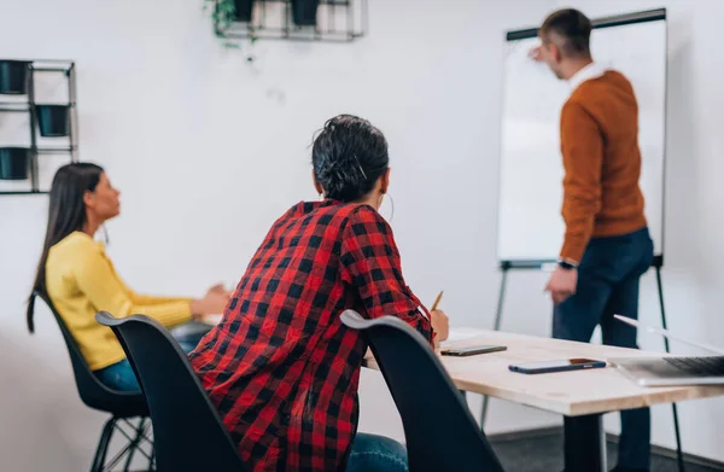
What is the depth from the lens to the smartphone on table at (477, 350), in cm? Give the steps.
Edge pixels: (441, 354), (507, 347)
Physical span parallel to the image plane ≈ 14.4 cm
Span in the image = √((507 − 441)² + (354 − 347)²) = 66 px
Focal length ≈ 850 px
Depth = focal length × physical span ÷ span in the image = 850 × 14.4 ÷ 66 = 185.5 cm
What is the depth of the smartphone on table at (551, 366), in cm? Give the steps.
Edge pixels: (509, 370), (605, 361)
Physical span parallel to the image plane ≈ 17.6 cm
Span in the image = √((605 − 509)² + (370 − 361)²) = 96 px
Depth = focal length × physical span ÷ span in the image = 850 × 17.6 ÷ 96 = 155.8 cm
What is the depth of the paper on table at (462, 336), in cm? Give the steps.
Edge pixels: (439, 345), (481, 330)
Physical span parallel to the image plane ≈ 11.5 cm
Span in the image = √((481 − 439)² + (345 − 330)²) = 45 px
Depth = focal length × physical span ÷ span in the image = 850 × 11.5 ÷ 45 = 217.2 cm
